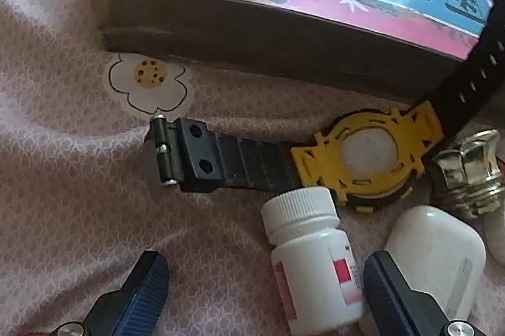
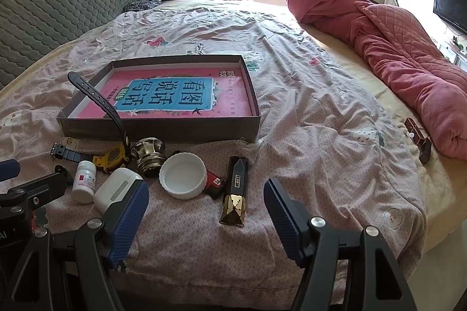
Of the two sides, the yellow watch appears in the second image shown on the left.
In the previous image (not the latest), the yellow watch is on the right.
